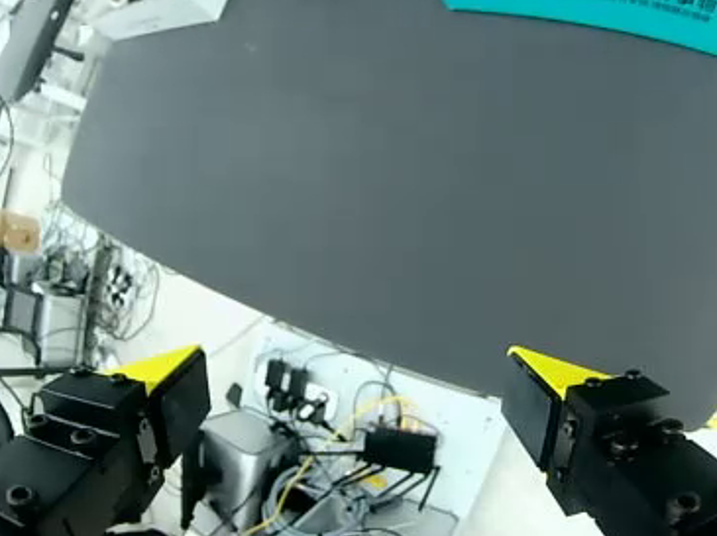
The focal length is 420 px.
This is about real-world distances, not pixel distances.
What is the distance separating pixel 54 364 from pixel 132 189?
5.391 ft

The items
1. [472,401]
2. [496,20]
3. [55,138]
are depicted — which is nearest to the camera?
[496,20]

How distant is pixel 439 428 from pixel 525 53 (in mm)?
945

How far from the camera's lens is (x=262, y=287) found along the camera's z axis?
0.508 meters

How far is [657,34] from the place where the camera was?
1.019ft

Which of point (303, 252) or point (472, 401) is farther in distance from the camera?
point (472, 401)

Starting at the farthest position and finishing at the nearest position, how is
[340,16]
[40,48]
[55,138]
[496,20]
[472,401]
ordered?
[55,138] > [40,48] > [472,401] > [340,16] > [496,20]

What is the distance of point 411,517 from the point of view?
0.932 m

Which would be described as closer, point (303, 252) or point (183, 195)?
point (303, 252)

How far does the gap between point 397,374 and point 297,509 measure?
0.530 meters

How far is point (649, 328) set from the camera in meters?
0.330

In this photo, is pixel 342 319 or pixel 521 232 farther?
pixel 342 319

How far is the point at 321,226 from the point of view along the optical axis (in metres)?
0.477

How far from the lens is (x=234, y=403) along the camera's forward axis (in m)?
1.436

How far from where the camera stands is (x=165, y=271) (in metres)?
1.654

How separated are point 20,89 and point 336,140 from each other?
1.538 metres

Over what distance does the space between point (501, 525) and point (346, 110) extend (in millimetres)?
1223

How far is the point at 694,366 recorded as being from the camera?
12.03 inches

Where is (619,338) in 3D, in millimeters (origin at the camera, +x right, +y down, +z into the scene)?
(250, 77, 342)

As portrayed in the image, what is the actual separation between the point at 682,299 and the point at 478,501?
1.015 m

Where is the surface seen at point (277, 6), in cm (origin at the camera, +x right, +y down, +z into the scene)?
(-12.5, -39.2, 53.3)

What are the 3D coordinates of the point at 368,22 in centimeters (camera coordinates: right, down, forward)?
(1.3, -31.3, 46.7)

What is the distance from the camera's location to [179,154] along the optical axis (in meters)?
0.589
